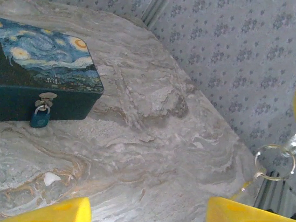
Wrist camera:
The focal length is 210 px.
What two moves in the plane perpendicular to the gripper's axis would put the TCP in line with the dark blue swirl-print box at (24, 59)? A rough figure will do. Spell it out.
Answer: left: sixteen centimetres, then up: three centimetres
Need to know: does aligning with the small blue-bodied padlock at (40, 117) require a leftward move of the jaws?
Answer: yes
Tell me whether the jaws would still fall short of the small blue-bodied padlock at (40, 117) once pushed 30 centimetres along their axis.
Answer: no
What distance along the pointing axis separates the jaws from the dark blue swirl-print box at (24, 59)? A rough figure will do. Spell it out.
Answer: twenty-two centimetres
